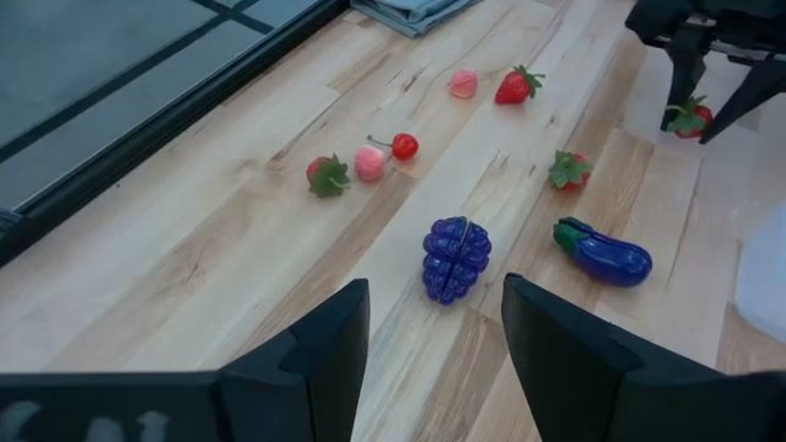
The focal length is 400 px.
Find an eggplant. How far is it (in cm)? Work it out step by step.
Position in the image: (604, 251)
Opposite edges: (590, 275), (607, 236)
Size in the image = sqrt((607 - 590)**2 + (275 - 236)**2) = 43 px
Actual size ~ 3.2 cm
Depth = focal length * actual size / size in the image = 400 * 3.2 / 43 = 29.8 cm
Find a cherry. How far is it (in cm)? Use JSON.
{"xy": [403, 146], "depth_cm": 36.6}
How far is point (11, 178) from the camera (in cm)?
139.0
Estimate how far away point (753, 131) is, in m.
0.42
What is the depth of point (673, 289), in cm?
31.5
